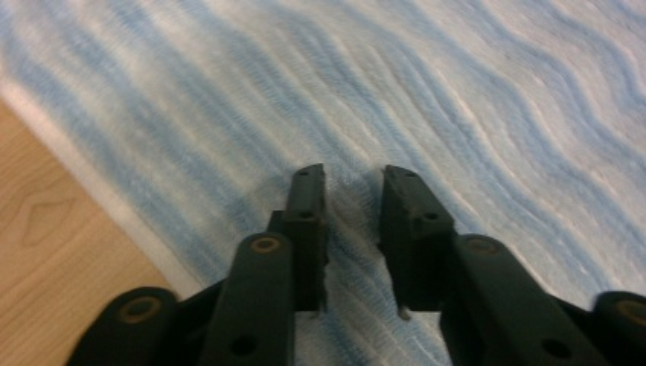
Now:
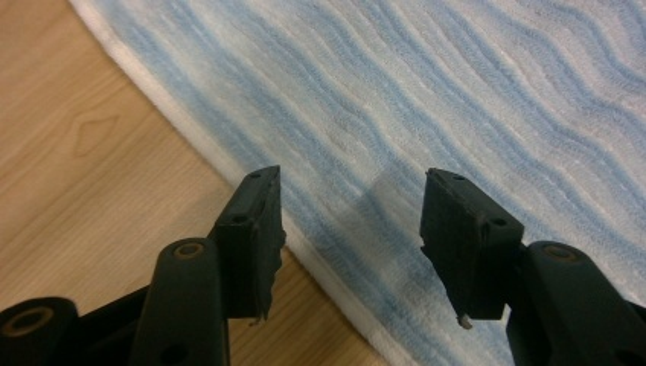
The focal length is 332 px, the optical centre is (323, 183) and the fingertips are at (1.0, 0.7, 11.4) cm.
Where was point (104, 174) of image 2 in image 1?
[57, 267]
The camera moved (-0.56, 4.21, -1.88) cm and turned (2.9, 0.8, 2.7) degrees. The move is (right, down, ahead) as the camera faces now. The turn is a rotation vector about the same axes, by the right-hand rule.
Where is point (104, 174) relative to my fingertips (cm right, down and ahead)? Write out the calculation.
Match in image 1: (57, 267)
Lens distortion: small
Without the rotation = (57, 267) rotated by (-2.9, -0.8, -2.7) degrees = (50, 299)
Shift in y = 299 - 174 = 125 px
Pixels from centre = 299 - 183 = 116 px
Depth = (focal length * move down - pixels from centre * move ahead) / shift = (332 * 4.21 - 116 * (-1.88)) / 125 = (1397.72 - (-218.08)) / 125 = 1615.8 / 125 = 12.9 cm
Right of the camera = (x - centre x) * depth / focal length = (104 - 323) * 12.9 / 332 = -8.5 cm
Down from the camera = (y - centre y) * depth / focal length = (174 - 183) * 12.9 / 332 = -0.3 cm
From the fingertips = (right, down, depth) - fingertips = (-8.5, -0.3, 12.9) - (1.0, 0.7, 11.4) = (-9.5, -1.0, 1.5) cm
Is that point where the fingertips would close? no
